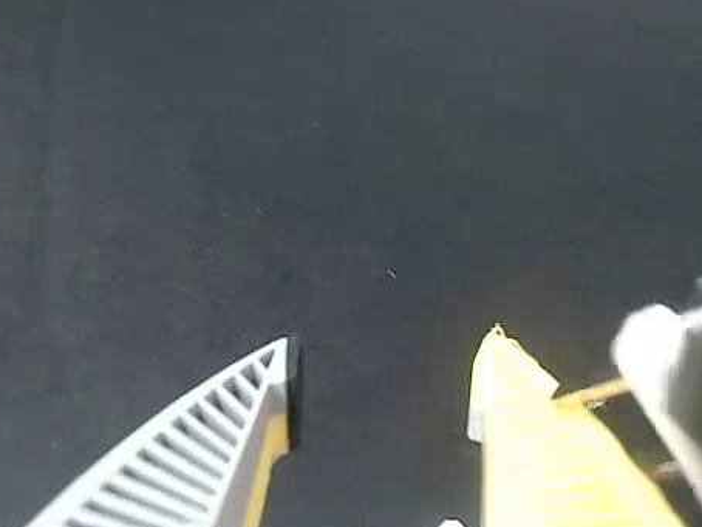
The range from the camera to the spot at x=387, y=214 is 304 millimeters.
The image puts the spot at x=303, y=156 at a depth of 327 millimeters.
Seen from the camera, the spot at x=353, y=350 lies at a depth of 265 millimeters.
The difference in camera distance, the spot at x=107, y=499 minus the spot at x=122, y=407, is -168 millimeters.
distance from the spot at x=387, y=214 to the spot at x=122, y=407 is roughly 132 millimeters
